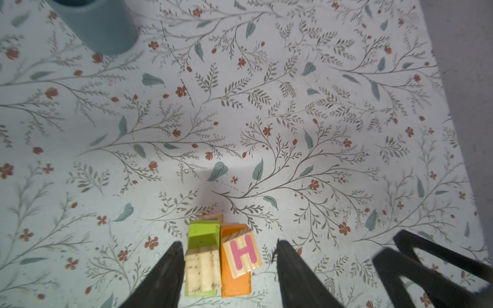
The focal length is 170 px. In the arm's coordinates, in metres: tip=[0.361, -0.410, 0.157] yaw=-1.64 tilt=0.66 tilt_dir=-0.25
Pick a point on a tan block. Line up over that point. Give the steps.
Tan block: at (202, 262)
Going straight down, the gripper lands at: (219, 222)
Error right in the image ≈ -0.015 m
Error up in the image ≈ -0.028 m
Image right, in the arm's axes = (cos(yaw), sin(yaw)) = (cos(-1.64), sin(-1.64)) = (-0.069, -0.998)
Image up, in the arm's axes = (-sin(yaw), cos(yaw)) = (0.998, -0.069)
Move = error right × image right + error up × image up = -0.015 × (-0.069, -0.998) + (-0.028) × (0.998, -0.069) = (-0.027, 0.017) m
New position = tip + move = (0.361, -0.410) + (-0.027, 0.017) = (0.334, -0.393) m
Distance to move = √((-0.027)² + 0.017²) = 0.032 m
Already lined up (within 0.02 m)? 0.032 ≥ 0.02, so no
